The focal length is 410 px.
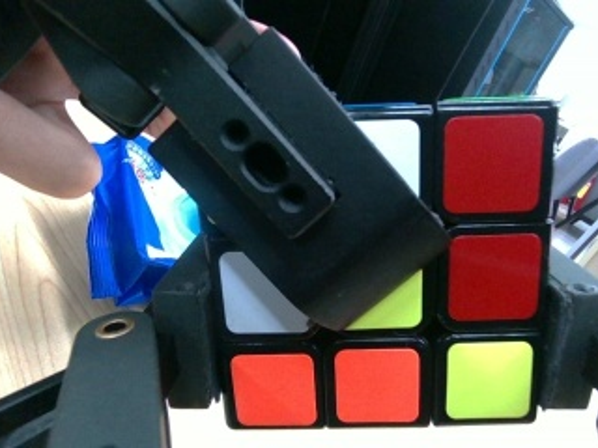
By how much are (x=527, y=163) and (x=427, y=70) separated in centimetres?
142.9

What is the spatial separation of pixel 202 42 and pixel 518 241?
0.184 ft

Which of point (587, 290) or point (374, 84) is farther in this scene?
point (374, 84)

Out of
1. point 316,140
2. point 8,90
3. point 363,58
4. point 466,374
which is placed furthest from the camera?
point 363,58

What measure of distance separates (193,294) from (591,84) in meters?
4.076

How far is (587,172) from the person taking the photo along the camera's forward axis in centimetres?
309.0

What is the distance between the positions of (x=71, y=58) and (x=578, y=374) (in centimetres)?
8.9

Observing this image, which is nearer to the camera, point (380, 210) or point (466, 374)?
point (380, 210)

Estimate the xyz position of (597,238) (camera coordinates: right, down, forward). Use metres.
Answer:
(1.046, 0.049, 1.342)

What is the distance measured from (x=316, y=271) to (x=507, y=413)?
0.165ft

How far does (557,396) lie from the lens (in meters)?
0.069

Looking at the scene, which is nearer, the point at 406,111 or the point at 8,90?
the point at 406,111

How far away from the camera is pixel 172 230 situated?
0.794 ft

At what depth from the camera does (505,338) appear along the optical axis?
69mm

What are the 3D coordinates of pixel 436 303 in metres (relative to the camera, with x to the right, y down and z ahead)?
(0.024, 0.014, 0.070)

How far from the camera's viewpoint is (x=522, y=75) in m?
1.665

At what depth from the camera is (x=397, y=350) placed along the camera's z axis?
7.1 cm

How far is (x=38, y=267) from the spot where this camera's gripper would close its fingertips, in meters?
0.181

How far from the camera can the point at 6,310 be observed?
188 mm

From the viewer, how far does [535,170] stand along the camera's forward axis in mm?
62

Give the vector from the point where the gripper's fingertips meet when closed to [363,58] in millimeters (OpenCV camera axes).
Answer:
(210, -588, 1299)

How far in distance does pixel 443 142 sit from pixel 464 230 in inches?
0.59

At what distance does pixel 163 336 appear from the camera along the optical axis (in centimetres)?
6.9

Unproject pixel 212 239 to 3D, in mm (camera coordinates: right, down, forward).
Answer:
(-14, 3, 69)

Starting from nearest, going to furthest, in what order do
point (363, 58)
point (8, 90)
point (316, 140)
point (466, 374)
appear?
point (316, 140) → point (466, 374) → point (8, 90) → point (363, 58)

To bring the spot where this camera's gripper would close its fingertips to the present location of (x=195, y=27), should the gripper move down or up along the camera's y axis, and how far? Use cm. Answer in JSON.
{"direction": "up", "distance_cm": 2.8}

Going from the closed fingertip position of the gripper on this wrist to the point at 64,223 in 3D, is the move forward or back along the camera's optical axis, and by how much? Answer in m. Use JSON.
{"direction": "forward", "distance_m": 0.138}
